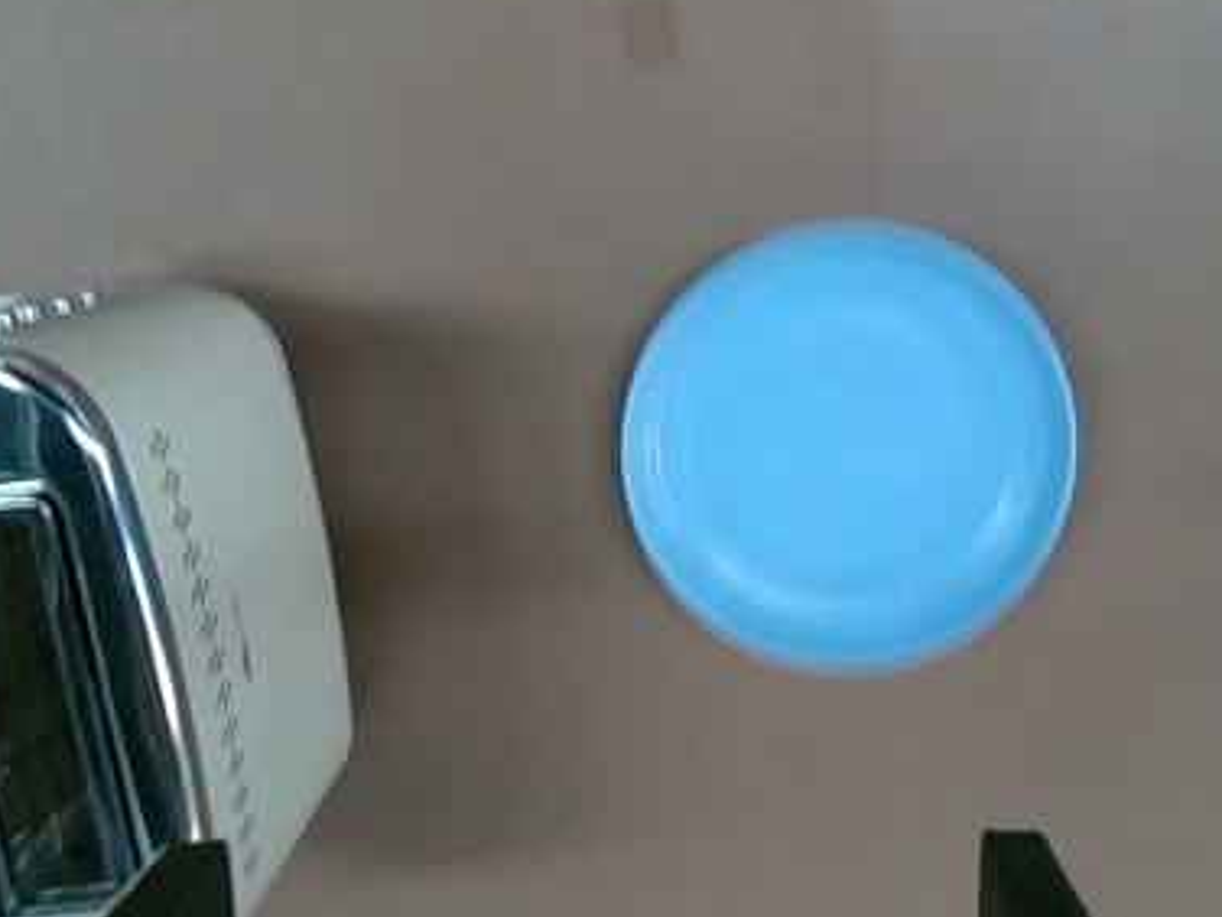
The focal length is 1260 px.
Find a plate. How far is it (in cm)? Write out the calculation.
Location: (849, 421)
Endpoints: (622, 447), (1074, 447)
Size in the image = 1074 - 622 = 452 px
Physical size ≈ 20.0 cm
Depth = focal length * physical size / size in the image = 1260 * 20.0 / 452 = 55.8 cm
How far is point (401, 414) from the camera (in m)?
0.576
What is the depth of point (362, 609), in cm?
59.5
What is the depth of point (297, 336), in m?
0.570
